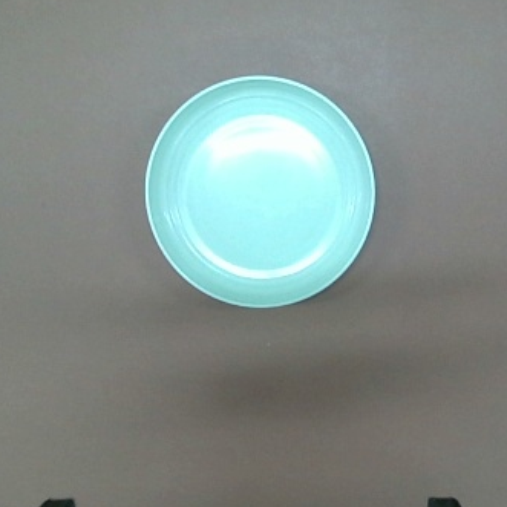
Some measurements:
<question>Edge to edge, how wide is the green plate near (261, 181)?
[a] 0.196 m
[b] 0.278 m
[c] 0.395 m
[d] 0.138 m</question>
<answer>[a] 0.196 m</answer>
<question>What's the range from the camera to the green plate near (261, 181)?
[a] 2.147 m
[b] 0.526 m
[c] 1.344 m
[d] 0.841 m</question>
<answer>[b] 0.526 m</answer>
